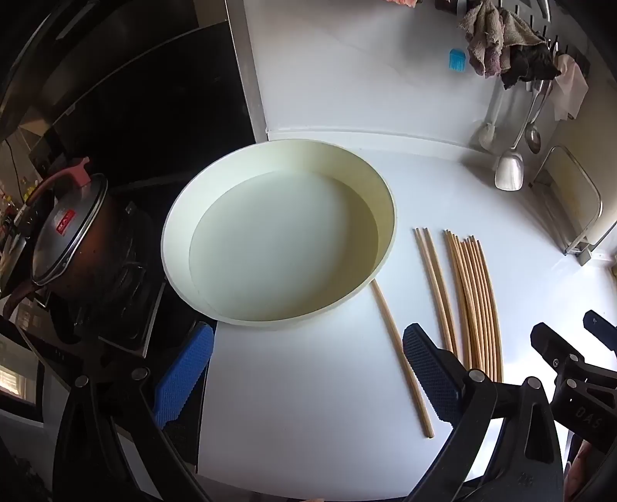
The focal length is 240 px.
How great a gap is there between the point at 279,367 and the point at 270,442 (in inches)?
3.54

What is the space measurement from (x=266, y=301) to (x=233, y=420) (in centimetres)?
14.5

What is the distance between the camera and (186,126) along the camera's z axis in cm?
34.1

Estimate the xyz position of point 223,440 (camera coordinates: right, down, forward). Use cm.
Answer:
(-9.6, 20.4, 19.4)

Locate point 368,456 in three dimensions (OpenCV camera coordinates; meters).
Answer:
(0.063, 0.209, 0.179)

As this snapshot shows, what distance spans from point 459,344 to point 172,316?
376 millimetres

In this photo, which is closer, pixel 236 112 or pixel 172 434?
pixel 172 434

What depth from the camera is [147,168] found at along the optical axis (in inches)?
16.55

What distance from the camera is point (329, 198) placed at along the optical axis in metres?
0.335

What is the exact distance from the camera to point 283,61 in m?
0.308

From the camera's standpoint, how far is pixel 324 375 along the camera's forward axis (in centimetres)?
23.3

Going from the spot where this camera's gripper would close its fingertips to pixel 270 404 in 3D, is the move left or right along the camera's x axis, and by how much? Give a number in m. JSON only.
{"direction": "left", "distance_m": 0.040}

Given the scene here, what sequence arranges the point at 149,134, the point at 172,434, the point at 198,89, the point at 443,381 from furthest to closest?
the point at 149,134, the point at 198,89, the point at 172,434, the point at 443,381

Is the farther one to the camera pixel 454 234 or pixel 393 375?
pixel 454 234

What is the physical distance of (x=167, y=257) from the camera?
239 millimetres

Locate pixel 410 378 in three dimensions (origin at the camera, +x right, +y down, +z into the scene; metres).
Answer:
(0.114, 0.134, 0.222)

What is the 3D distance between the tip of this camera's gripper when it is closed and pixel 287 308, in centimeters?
12.4

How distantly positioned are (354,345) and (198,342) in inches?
7.87

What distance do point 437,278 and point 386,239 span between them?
0.107 m

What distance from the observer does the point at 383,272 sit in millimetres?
295

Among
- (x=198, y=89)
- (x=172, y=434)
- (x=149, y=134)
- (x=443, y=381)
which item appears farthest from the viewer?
(x=149, y=134)

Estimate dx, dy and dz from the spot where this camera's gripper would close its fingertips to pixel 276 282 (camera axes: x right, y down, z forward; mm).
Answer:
(-37, -6, 139)

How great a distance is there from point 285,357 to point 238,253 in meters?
0.141

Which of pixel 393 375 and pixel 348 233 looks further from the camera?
pixel 348 233

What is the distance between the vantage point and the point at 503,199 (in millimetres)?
359

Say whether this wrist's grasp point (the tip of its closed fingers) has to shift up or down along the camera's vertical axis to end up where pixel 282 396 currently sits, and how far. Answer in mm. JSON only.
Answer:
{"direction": "down", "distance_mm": 114}

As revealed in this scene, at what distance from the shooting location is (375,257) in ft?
0.917
